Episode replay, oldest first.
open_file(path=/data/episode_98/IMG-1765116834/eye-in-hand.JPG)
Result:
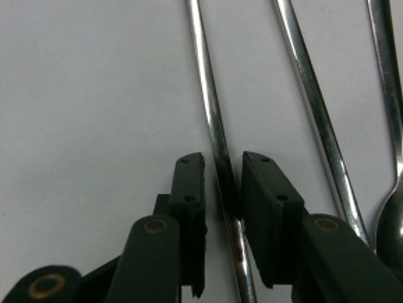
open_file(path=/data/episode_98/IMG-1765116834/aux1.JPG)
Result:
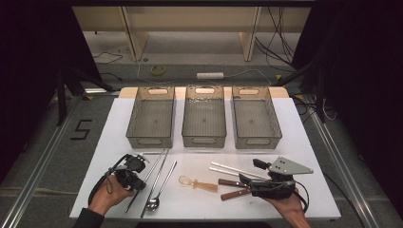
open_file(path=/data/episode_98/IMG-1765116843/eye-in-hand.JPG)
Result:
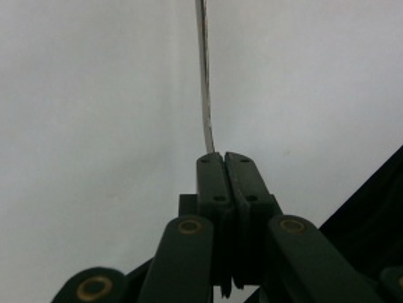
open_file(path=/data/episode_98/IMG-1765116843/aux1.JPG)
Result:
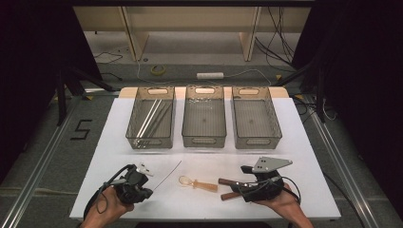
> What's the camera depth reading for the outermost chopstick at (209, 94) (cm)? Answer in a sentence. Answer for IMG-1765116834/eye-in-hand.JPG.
Its depth is about 10.7 centimeters.
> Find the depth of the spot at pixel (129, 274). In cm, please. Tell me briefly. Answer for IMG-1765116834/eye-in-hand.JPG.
5.4 centimeters, roughly.
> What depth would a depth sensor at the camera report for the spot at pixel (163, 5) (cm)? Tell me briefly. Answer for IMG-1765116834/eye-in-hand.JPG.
10.4 centimeters or so.
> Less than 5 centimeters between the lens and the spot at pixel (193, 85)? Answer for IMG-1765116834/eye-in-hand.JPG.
nope
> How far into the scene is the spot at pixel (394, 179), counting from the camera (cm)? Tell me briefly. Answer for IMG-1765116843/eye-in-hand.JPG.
18.6 centimeters or so.
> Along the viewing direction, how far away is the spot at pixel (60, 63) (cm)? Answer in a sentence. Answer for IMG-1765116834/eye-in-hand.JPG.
It's 10.5 centimeters away.
